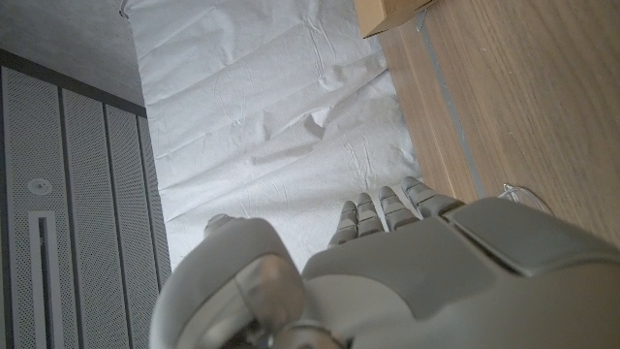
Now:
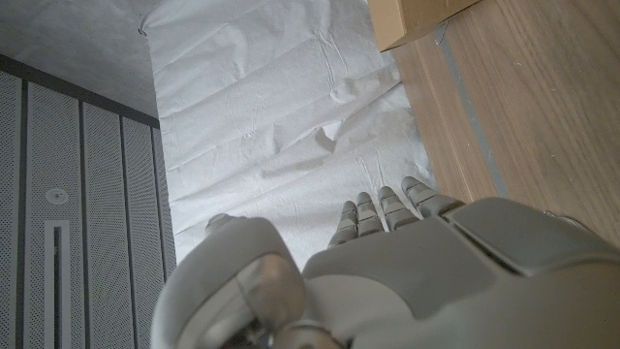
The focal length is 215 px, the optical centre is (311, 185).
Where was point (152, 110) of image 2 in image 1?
[138, 97]
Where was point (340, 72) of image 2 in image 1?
[328, 59]
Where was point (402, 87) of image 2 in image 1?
[388, 74]
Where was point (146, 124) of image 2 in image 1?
[132, 112]
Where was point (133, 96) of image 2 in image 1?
[116, 83]
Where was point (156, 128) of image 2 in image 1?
[142, 116]
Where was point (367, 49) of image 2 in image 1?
[355, 36]
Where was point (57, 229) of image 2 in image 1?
[42, 220]
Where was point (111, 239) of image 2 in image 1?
[100, 230]
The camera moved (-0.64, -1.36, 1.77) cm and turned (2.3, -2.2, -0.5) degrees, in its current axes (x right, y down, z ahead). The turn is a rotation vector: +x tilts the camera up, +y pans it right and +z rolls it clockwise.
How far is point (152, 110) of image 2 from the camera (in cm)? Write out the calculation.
Match in image 1: (138, 97)
Lens distortion: small, but non-square pixels can throw off triangulation
Depth by eye ≈ 153.5 cm
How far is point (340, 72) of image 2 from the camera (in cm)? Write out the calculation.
Match in image 1: (328, 59)
Lens distortion: small, but non-square pixels can throw off triangulation
Depth by eye ≈ 65.4 cm
